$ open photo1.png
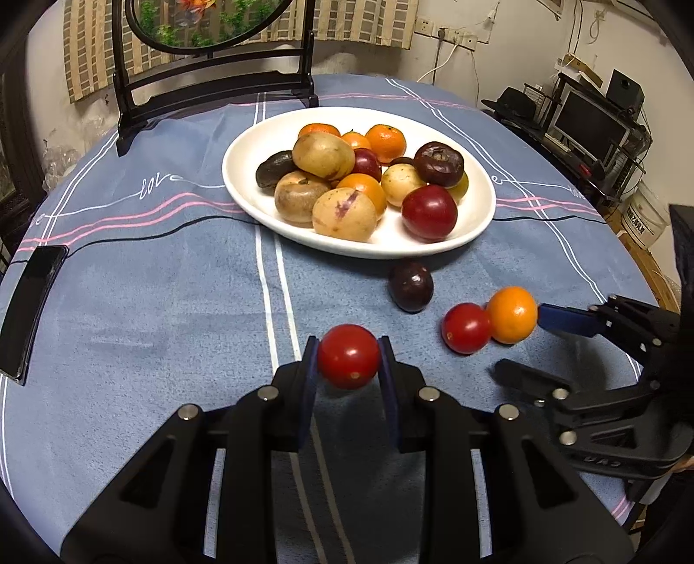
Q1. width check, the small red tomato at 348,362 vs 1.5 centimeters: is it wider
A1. yes

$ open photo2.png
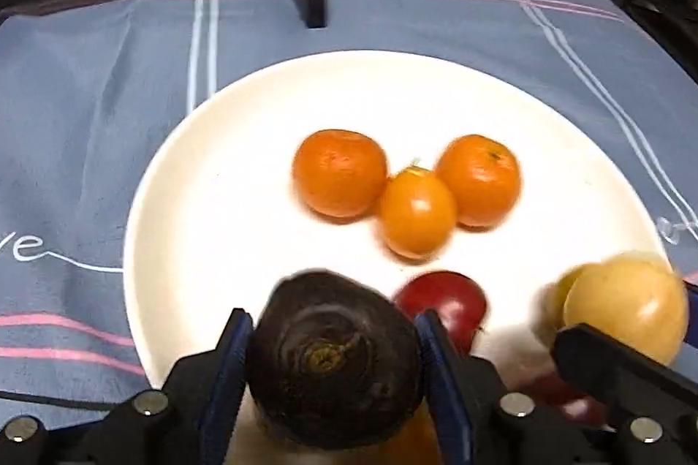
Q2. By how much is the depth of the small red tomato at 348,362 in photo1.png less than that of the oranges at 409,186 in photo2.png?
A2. 8.8 centimeters

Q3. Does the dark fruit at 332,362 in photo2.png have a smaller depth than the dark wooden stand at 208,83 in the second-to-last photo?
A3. yes

